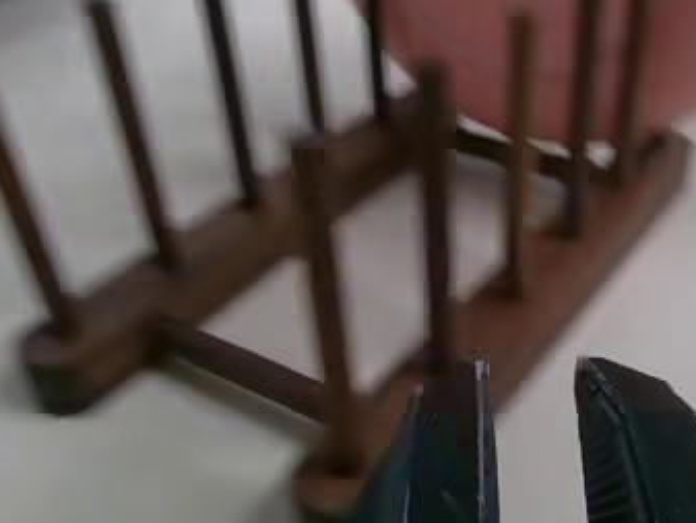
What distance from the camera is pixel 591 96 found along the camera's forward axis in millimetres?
215

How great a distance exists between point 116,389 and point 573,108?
0.466 feet

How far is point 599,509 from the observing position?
7.9 cm

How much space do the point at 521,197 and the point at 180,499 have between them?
106 mm

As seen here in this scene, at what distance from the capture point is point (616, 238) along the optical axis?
231 millimetres

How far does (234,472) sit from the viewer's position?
19.3 centimetres

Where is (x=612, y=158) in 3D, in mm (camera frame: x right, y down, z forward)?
(81, -32, 244)

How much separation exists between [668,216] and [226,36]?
0.15 m

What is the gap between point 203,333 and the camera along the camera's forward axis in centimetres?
21.2

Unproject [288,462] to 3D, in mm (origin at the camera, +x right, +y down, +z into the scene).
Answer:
(-14, 48, 194)

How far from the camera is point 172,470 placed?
0.20 metres

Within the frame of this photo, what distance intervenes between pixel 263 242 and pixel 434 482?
0.600 feet

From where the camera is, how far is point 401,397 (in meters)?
0.17

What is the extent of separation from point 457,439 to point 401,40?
21.9 cm

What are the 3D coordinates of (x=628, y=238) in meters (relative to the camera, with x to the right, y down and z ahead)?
(0.086, -0.007, 0.241)

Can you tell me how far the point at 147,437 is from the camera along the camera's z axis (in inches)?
8.16

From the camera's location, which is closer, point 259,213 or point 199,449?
point 199,449

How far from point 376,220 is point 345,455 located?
132 mm

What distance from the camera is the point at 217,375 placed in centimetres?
20.7
